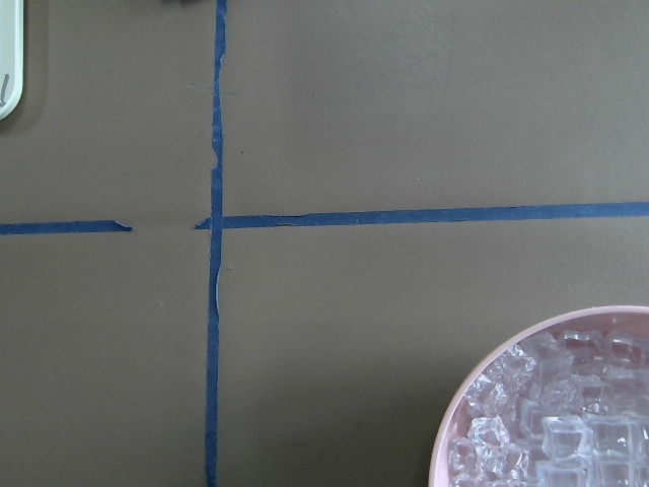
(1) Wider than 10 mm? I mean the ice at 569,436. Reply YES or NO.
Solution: YES
